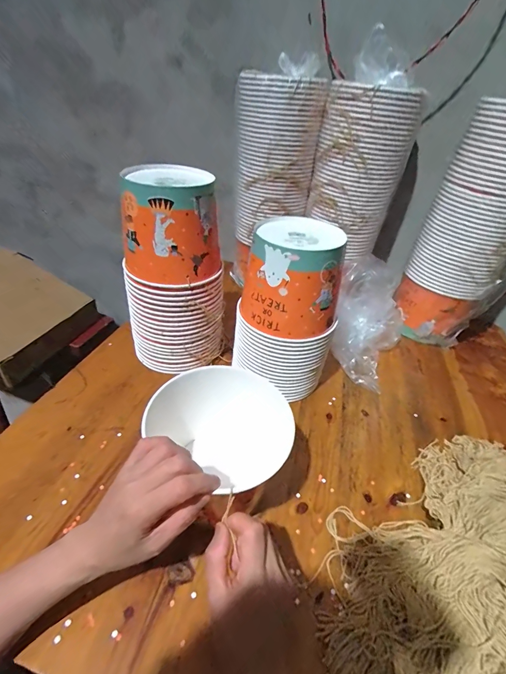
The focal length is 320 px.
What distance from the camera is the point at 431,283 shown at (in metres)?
0.66

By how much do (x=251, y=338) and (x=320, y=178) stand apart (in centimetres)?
36.7

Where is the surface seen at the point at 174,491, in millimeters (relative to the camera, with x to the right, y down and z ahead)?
(-65, 129, 262)

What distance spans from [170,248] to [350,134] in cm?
38.1

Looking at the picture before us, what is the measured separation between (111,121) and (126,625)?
43.35 inches

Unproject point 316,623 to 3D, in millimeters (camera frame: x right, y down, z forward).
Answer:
(65, 294, 323)

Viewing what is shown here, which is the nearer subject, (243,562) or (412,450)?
(243,562)

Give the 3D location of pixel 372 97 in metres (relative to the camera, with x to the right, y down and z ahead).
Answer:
(0.192, -0.384, 0.515)

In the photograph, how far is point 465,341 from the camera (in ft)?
2.46

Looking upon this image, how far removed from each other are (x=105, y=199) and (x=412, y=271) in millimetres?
1096

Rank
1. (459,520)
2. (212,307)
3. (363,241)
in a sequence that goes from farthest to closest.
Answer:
(363,241)
(212,307)
(459,520)

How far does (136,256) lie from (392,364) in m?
0.53

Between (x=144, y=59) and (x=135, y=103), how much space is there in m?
0.15

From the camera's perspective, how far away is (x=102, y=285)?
1.70m

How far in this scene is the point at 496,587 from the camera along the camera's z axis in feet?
1.04

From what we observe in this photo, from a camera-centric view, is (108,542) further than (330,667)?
No

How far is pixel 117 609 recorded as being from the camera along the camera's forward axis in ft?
1.05

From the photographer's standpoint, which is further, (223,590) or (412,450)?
(412,450)

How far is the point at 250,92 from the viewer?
0.56 m

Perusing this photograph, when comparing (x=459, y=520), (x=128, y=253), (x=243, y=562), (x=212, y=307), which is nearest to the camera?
(x=243, y=562)

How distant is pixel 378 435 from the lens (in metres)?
0.52

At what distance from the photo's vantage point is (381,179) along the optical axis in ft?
1.98

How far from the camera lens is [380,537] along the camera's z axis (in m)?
0.38
